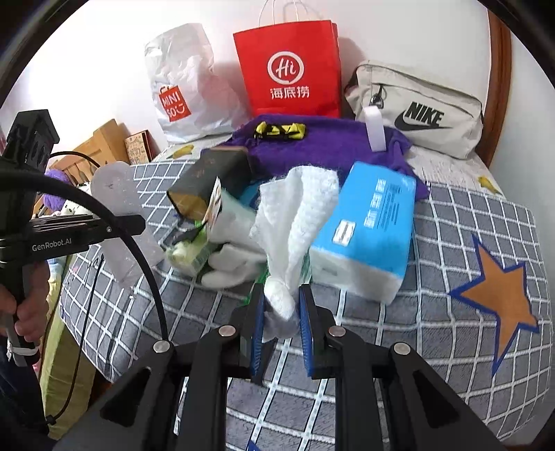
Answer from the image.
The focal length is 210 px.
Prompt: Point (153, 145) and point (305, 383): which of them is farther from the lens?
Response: point (153, 145)

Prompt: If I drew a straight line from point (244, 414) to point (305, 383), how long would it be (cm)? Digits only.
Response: 6.4

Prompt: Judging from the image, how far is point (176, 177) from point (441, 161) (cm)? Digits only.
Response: 56.4

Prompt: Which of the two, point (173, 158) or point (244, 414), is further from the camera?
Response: point (173, 158)

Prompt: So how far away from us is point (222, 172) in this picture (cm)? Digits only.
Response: 27.8

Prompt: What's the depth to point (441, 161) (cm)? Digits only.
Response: 34.5

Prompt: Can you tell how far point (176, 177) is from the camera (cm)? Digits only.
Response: 39.2

